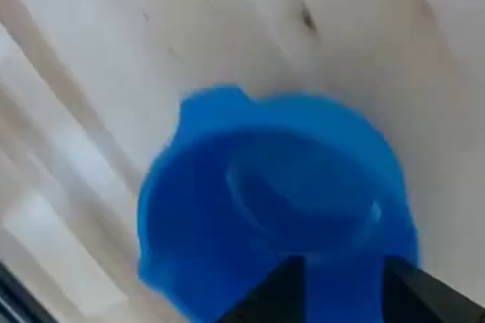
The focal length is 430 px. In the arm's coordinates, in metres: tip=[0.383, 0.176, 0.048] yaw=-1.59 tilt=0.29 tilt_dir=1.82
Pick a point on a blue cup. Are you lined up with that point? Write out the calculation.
Blue cup: at (274, 185)
Going straight down, the gripper lands at: (366, 213)
Offset right in the image ≈ -0.030 m
Offset up in the image ≈ 0.007 m
Image right, in the arm's axes = (cos(yaw), sin(yaw)) = (cos(-1.59), sin(-1.59)) = (-0.019, -1.000)
Image up, in the arm's axes = (-sin(yaw), cos(yaw)) = (1.000, -0.019)
Move = offset right × image right + offset up × image up = -0.030 × (-0.019, -1.000) + 0.007 × (1.000, -0.019) = (0.008, 0.030) m
New position = tip + move = (0.383, 0.176) + (0.008, 0.030) = (0.391, 0.206) m
Length of the move = √(0.008² + 0.030²) = 0.031 m
Lined up (within 0.02 m)? 0.031 ≥ 0.02, so no
